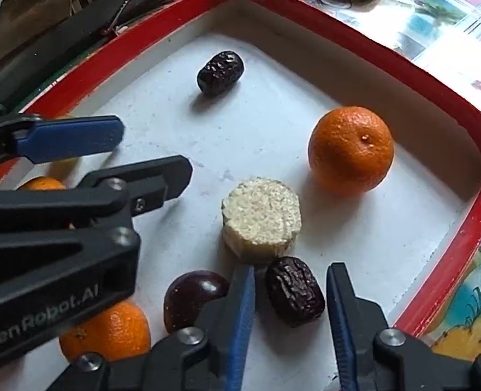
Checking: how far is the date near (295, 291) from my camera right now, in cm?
11.5 cm from the camera.
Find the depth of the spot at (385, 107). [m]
0.158 m or so.
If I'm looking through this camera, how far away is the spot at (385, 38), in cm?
About 19.1 cm from the camera.
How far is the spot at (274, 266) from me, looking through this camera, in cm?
About 12.2 cm.
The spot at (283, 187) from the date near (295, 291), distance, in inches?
1.5 in or so.
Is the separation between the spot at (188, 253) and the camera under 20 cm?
Yes.
